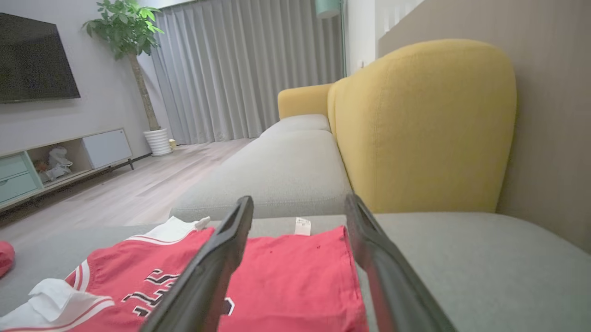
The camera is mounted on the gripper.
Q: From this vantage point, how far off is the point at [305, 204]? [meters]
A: 0.608m
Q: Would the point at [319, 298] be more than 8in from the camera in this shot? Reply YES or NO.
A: YES
